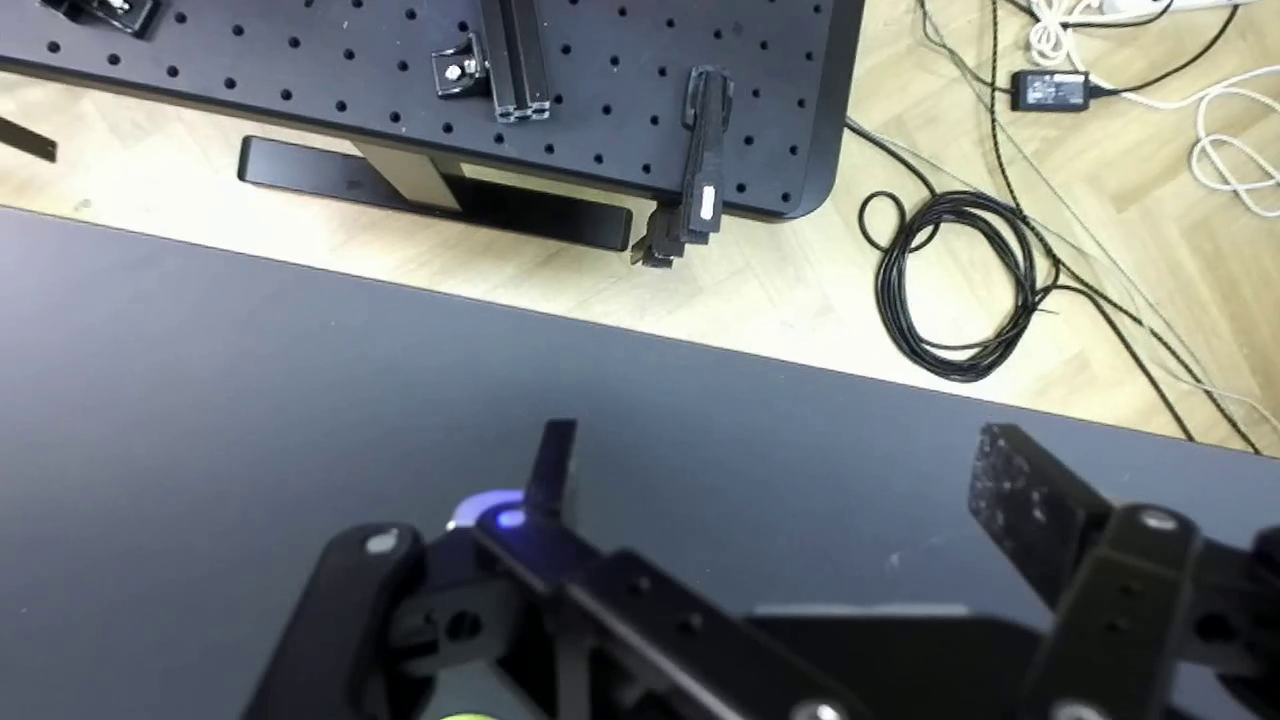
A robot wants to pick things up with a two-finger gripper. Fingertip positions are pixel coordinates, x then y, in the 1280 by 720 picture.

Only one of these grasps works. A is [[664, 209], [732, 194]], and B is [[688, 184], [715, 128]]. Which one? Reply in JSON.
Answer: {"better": "A", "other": "too_narrow"}

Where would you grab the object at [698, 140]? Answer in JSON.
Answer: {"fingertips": [[671, 152], [732, 159]]}

